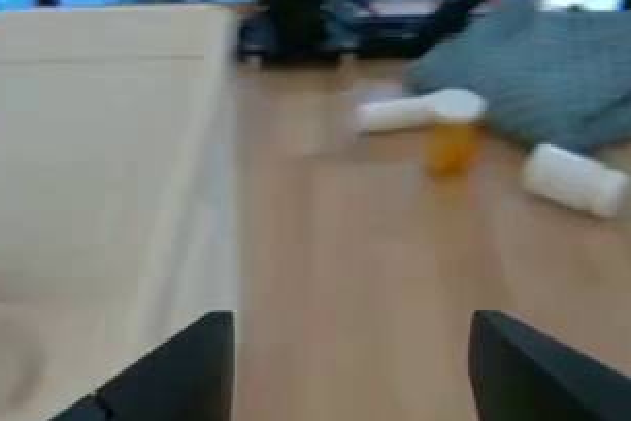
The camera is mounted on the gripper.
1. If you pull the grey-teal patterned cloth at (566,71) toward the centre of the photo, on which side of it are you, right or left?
Left.
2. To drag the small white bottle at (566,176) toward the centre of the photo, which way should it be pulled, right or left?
Left.
